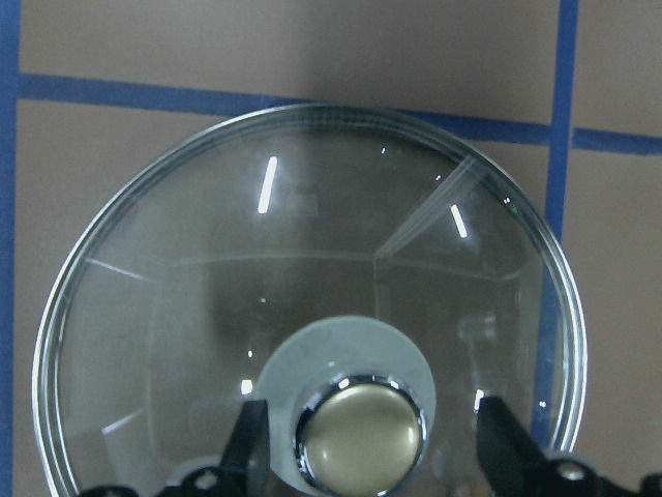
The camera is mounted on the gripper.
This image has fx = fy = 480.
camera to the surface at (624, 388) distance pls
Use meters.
~0.244 meters

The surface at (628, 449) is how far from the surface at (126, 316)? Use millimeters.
~255 millimeters

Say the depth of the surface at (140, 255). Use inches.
~7.7 inches

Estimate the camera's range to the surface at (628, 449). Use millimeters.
~248 millimeters

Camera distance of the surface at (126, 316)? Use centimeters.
~19.7 centimeters

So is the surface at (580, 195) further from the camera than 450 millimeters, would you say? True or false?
false

